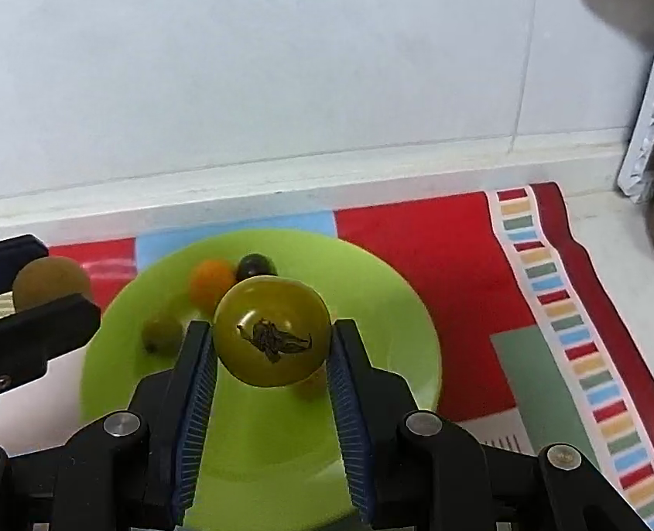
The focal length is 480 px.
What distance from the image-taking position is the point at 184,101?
304 millimetres

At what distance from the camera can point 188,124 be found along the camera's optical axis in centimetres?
31.7

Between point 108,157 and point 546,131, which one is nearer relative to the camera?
point 108,157

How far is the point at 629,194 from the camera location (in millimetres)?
393

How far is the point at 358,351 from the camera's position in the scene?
0.105 m

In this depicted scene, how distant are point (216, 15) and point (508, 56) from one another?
21.4 centimetres

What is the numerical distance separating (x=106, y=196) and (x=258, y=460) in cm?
23.3

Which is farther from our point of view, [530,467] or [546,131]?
[546,131]

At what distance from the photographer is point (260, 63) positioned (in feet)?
0.960

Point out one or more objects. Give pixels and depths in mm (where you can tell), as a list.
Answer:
- yellow-green tomato (271, 333): 109 mm
- dark fruit (256, 268)
- small green fruit (160, 333): 285 mm
- small orange fruit (213, 280): 309 mm
- colourful patterned mat (536, 292): 331 mm

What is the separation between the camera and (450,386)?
0.285m

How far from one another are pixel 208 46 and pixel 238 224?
139 mm

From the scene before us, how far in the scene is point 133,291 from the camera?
1.036 feet

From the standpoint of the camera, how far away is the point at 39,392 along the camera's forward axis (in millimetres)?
277

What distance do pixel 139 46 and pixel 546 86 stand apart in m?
0.309

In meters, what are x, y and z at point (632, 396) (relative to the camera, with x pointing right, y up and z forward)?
(0.207, -0.094, 0.266)

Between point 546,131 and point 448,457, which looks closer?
point 448,457

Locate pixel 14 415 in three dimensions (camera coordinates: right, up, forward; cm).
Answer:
(-20.7, -11.0, 26.3)
